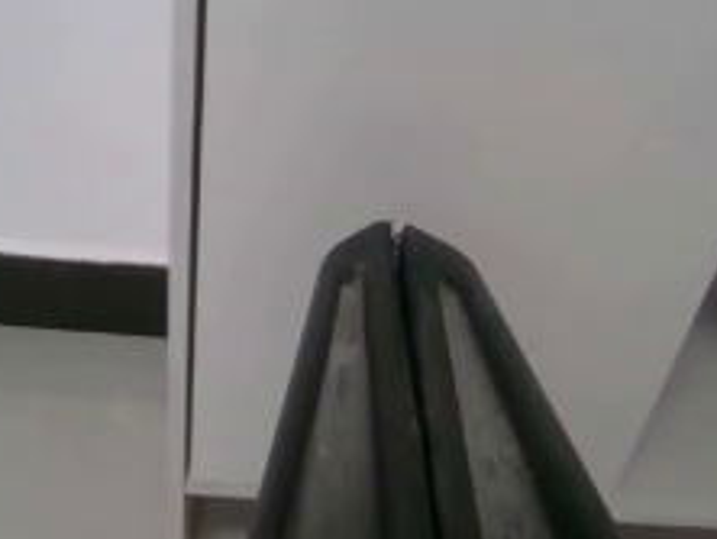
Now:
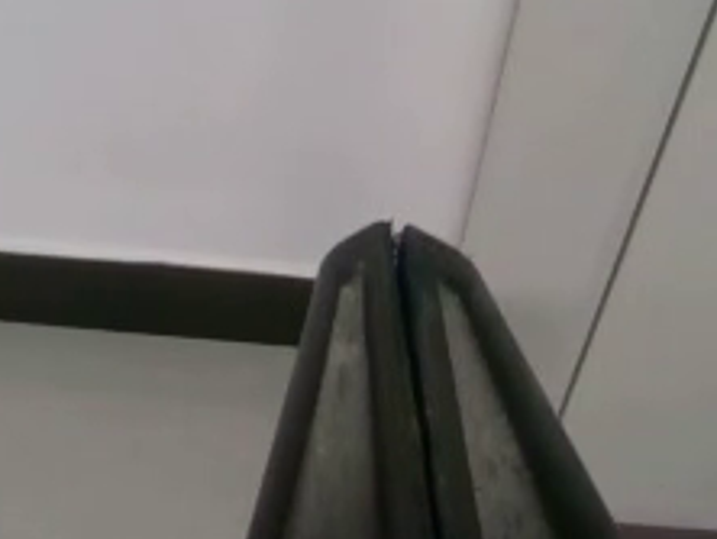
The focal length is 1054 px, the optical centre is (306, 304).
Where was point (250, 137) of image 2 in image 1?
out of view
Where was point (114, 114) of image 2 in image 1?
out of view
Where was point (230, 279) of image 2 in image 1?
out of view
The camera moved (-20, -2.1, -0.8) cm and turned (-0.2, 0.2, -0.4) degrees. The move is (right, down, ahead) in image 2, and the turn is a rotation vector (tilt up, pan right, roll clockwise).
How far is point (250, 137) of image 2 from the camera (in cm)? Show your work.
Same point in image 1: out of view, so can't triangulate
Estimated depth: about 72.8 cm
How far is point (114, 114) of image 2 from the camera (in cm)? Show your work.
Same point in image 1: out of view, so can't triangulate
Estimated depth: about 71.6 cm
